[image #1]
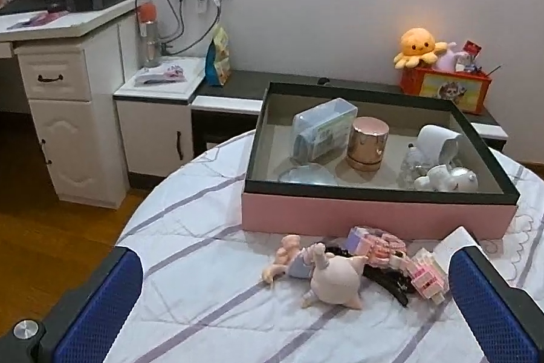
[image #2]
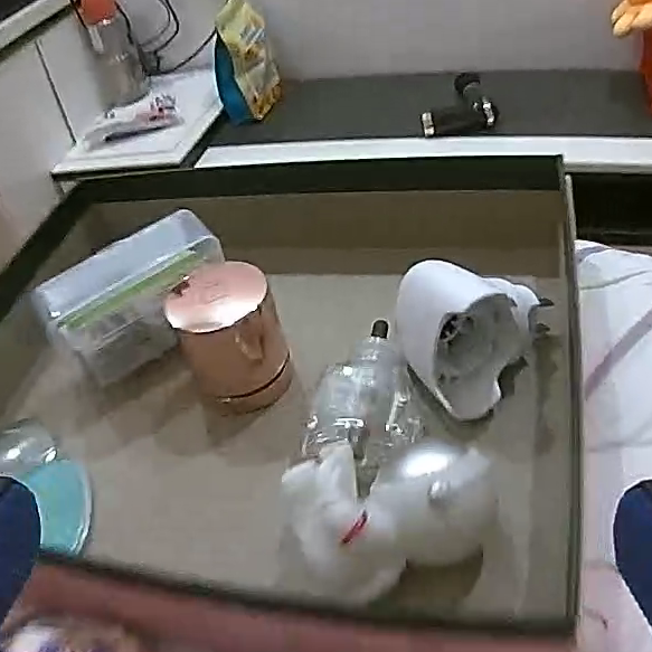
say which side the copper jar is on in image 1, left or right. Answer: Right.
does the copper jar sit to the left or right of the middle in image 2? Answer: Left.
